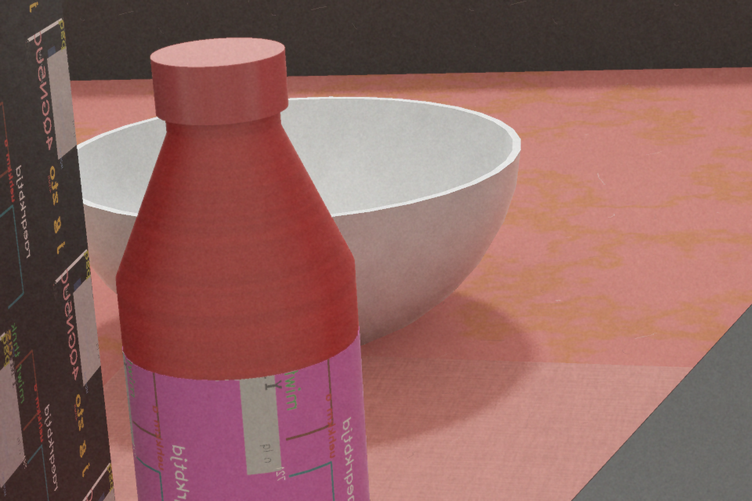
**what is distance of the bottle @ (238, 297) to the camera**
40.5 centimeters

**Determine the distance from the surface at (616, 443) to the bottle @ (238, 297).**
23.6 centimeters

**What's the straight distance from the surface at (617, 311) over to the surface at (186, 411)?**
34.4 centimeters

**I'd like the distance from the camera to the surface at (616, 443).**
60.8 centimeters

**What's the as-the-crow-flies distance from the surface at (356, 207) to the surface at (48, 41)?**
28.7 centimeters

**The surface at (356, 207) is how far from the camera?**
78.8 centimeters

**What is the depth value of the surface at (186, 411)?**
41.5 centimeters

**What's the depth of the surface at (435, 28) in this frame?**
113.9 centimeters

